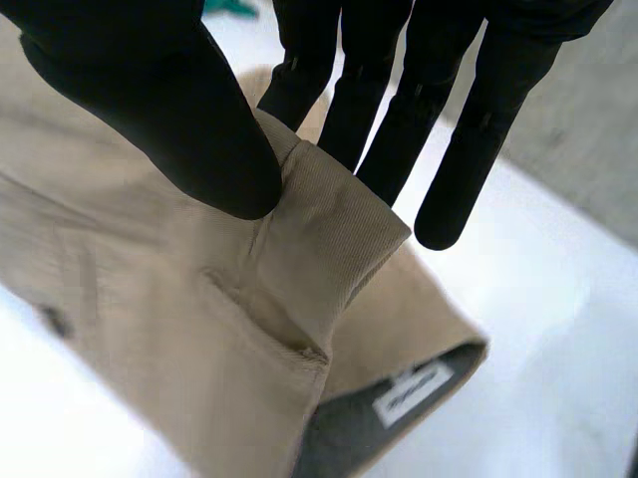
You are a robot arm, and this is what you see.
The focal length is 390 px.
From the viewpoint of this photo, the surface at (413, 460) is 0.242 meters away.
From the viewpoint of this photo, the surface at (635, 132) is 0.524 meters away.
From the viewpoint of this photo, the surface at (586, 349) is 0.367 meters away.
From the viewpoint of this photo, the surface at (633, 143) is 0.530 meters away.
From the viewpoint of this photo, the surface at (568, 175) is 0.594 meters away.
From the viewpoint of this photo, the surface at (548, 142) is 0.597 meters away.
